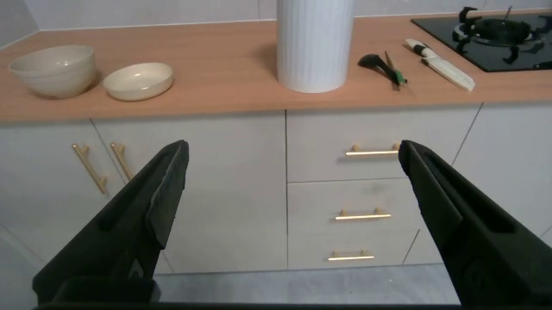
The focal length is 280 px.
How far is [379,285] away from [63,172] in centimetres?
100.5

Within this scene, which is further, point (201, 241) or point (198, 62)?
point (201, 241)

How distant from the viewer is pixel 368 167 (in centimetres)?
67.4

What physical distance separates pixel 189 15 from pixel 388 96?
0.72 meters

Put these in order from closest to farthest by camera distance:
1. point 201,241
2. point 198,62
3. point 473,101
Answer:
1. point 473,101
2. point 198,62
3. point 201,241

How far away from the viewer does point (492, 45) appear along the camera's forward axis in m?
0.68

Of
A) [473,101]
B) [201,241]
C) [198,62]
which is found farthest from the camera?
[201,241]

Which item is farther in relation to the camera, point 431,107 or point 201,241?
point 201,241

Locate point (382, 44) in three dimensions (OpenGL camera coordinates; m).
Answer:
(0.269, 0.275, -0.698)

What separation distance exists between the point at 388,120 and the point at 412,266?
2.283ft

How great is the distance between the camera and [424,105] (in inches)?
21.71

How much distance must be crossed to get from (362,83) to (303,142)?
170 millimetres

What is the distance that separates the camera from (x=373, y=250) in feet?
3.09

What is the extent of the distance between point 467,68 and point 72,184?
953mm

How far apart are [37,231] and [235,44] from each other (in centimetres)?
80.8

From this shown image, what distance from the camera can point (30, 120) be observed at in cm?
54.6

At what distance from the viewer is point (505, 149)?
62.4 centimetres

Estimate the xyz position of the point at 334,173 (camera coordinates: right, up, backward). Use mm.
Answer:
(145, -45, -683)

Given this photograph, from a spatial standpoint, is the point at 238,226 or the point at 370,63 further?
the point at 238,226

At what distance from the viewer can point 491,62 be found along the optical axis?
1.995 ft

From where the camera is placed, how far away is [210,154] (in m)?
0.63

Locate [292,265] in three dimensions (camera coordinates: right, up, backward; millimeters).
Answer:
(68, -401, -1023)

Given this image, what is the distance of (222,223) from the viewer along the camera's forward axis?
0.83m
